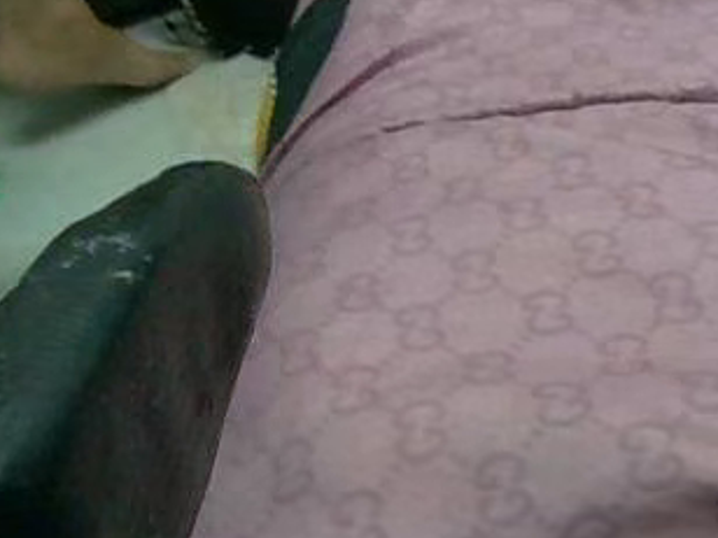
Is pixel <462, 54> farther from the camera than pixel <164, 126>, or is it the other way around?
pixel <164, 126>
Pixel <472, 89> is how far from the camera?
approx. 0.33 meters
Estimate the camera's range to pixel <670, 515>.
approx. 0.20 meters
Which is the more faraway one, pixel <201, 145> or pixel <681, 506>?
pixel <201, 145>
